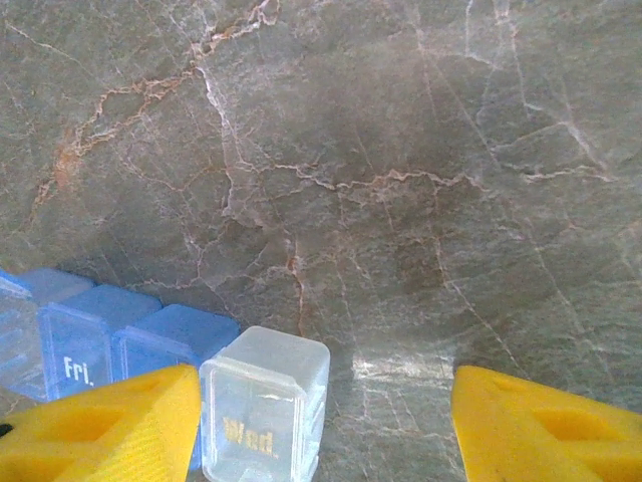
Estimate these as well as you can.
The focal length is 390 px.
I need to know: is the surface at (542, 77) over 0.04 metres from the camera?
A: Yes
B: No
A
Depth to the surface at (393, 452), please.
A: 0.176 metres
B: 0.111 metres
B
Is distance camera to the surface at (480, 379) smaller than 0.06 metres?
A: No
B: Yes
A
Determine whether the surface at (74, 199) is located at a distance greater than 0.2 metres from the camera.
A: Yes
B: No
B
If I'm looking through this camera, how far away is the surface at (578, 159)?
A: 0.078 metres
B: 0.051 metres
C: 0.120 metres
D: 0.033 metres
A
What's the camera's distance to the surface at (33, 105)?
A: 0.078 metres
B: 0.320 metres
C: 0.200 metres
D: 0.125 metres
D
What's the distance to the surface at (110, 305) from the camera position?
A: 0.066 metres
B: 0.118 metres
B
